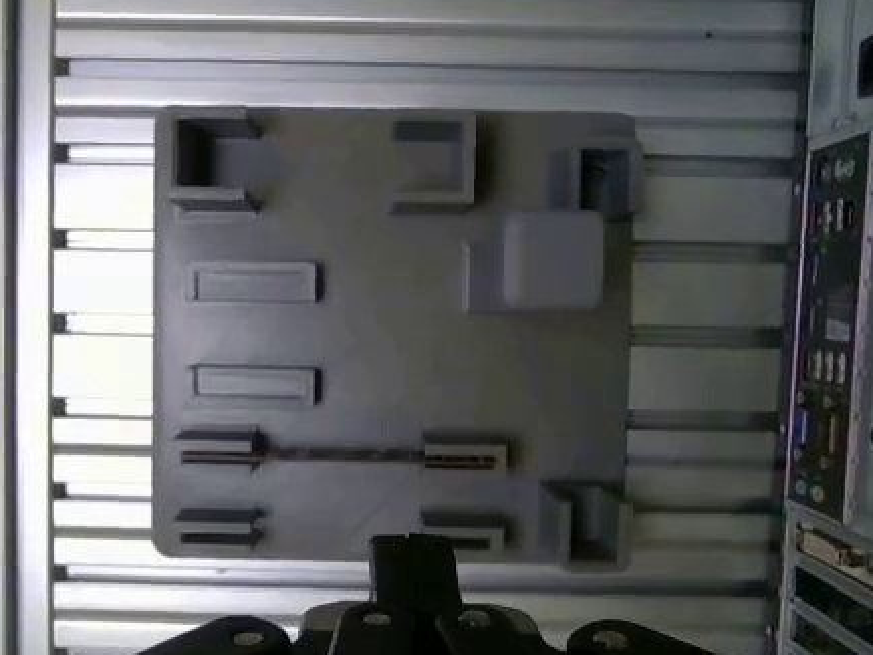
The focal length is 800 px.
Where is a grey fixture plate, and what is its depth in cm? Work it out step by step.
Location: (386, 343)
Endpoints: (155, 328), (629, 341)
Apparent span = √((629 - 155)² + (341 - 328)²) = 474 px
True span ≈ 21.6 cm
Distance from the camera = focal length × true span / apparent span = 800 × 21.6 / 474 = 36.5 cm
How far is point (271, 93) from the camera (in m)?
0.364
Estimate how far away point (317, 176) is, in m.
0.358
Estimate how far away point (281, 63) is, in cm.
36.3
